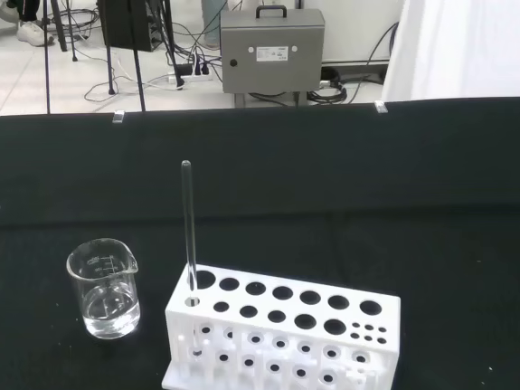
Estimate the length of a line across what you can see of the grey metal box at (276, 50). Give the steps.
Actual span ~ 43.8 cm
Edges: (222, 52), (322, 50)
Apparent span = sqrt((322 - 222)**2 + (52 - 50)**2) = 100 px
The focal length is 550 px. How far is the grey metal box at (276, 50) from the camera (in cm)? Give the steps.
Depth = focal length * actual span / apparent span = 550 * 43.8 / 100 = 240.9 cm
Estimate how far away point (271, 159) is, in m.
0.925
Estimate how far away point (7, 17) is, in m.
3.357
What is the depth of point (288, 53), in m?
2.425
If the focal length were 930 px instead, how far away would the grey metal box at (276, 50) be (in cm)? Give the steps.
Depth = focal length * actual span / apparent span = 930 * 43.8 / 100 = 407.3 cm
